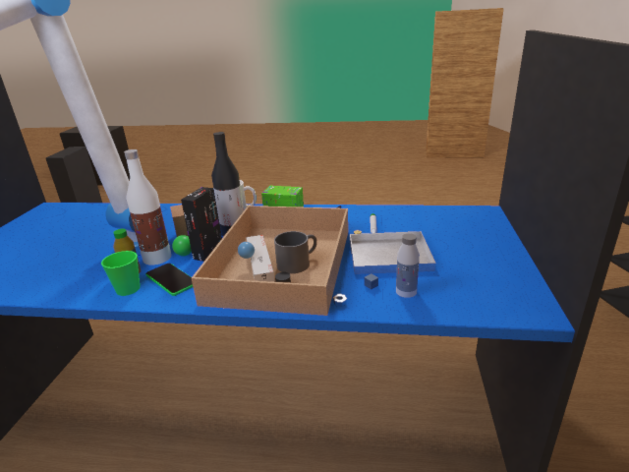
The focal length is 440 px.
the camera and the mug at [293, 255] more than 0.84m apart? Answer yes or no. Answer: yes
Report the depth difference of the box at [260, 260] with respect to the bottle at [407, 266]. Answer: about 0.14m
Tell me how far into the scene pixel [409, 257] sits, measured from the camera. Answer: about 0.93m
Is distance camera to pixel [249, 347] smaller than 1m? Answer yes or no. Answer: no
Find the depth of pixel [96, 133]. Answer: about 1.05m
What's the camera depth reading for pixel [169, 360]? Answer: about 1.75m
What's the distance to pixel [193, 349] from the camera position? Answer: about 1.80m
